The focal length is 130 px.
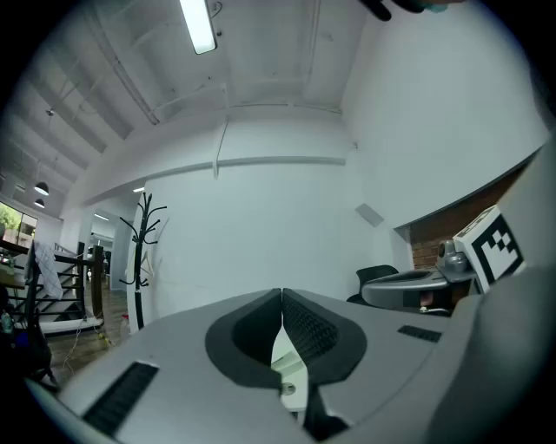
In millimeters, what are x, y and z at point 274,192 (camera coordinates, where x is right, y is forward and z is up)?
(-45, 1089, 250)

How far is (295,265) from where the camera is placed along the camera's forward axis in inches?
36.13

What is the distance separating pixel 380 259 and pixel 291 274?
751 mm

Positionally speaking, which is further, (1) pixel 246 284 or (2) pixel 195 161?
(2) pixel 195 161

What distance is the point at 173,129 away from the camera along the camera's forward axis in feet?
4.513

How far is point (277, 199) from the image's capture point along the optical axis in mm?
1073

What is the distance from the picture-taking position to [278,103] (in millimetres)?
1389

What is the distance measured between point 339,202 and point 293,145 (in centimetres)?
71.5

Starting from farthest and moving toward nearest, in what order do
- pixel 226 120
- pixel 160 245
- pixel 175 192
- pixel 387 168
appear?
pixel 226 120 > pixel 175 192 > pixel 160 245 > pixel 387 168

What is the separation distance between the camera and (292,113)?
4.463ft

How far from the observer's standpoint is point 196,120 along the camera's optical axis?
1395 millimetres

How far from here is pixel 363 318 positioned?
2.18 inches

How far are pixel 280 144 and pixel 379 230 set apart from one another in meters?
1.220

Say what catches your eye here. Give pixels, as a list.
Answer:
- coat stand (138, 254)

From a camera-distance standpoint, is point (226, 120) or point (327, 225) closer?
point (327, 225)

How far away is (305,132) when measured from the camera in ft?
4.103

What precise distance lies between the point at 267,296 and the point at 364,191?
53.01 inches

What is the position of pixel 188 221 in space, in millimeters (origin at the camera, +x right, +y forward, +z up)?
(-806, 1011, 8)
